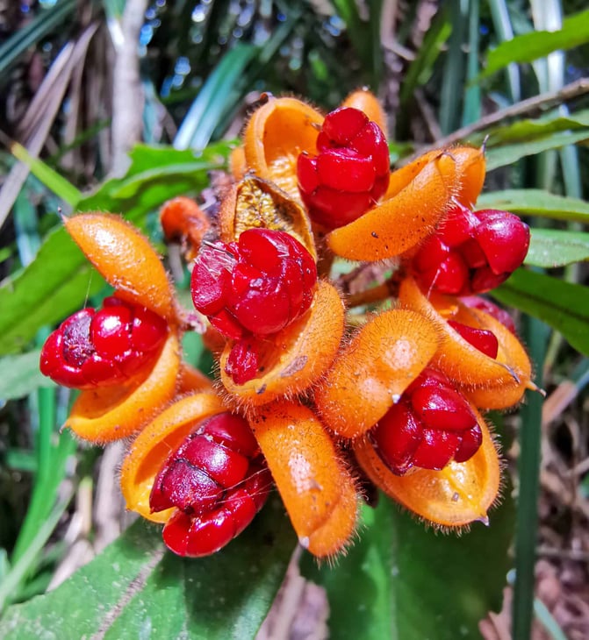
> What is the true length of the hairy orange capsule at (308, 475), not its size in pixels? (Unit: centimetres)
approximately 1.9 centimeters
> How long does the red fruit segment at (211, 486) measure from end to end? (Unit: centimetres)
approximately 1.9 centimeters
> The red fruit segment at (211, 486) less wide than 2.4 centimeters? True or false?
true
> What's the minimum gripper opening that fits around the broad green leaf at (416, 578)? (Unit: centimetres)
approximately 3.0 centimeters
